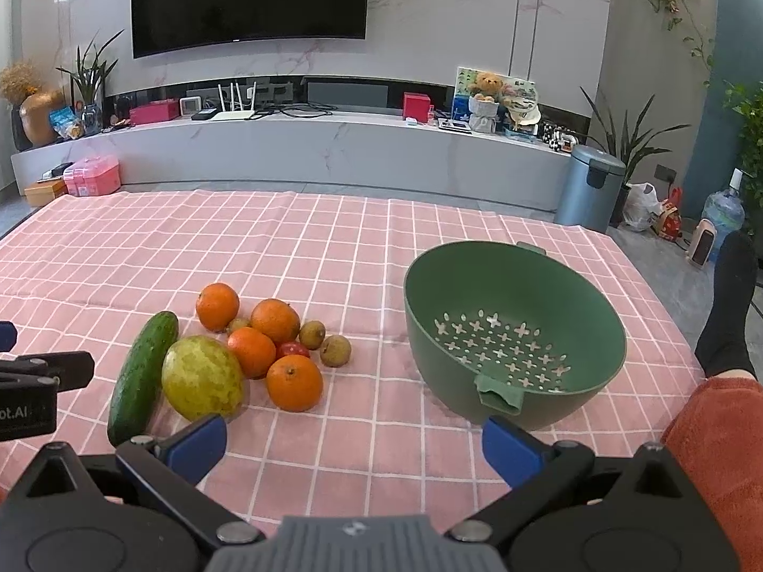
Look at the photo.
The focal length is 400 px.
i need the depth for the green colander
Approximately 15.2 inches.

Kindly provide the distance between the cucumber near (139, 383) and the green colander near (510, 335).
I get 13.7 inches.

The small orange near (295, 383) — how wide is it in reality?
1.7 inches

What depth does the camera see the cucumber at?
That's 10.9 inches.

